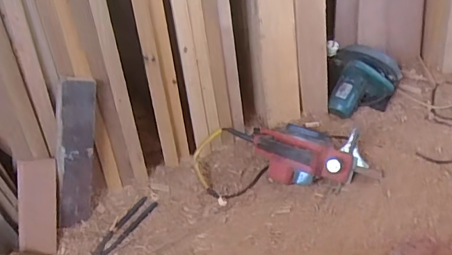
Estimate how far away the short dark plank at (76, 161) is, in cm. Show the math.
Edges: (77, 78), (70, 226)
Actual span ≈ 34.5 cm
Apparent span = √((77 − 70)² + (226 − 78)²) = 148 px
Focal length ≈ 440 px
Depth = focal length × actual span / apparent span = 440 × 34.5 / 148 = 102.6 cm
